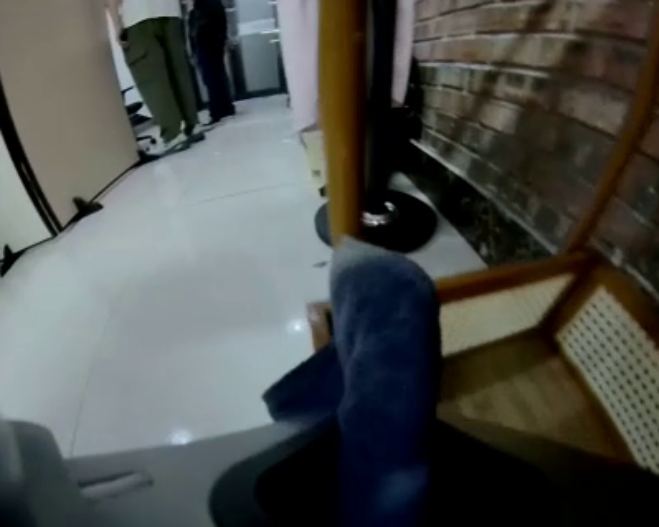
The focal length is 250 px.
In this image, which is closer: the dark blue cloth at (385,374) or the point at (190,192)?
the dark blue cloth at (385,374)

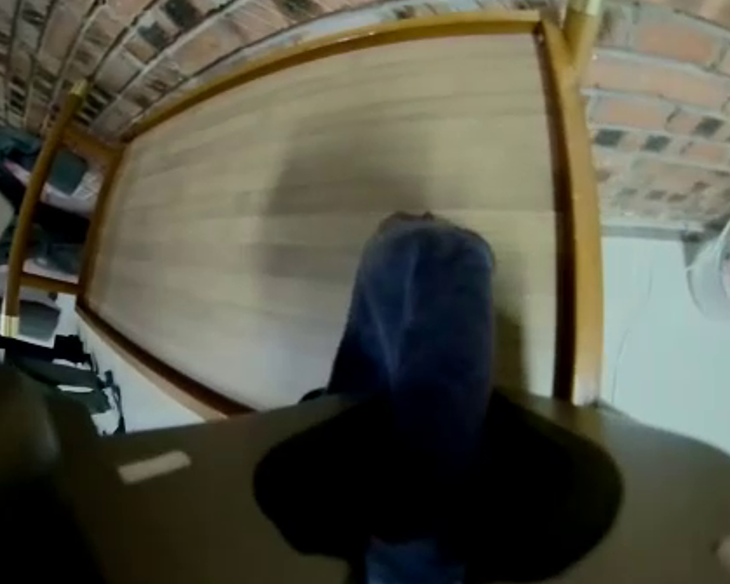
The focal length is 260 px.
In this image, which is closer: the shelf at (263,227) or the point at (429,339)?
the point at (429,339)

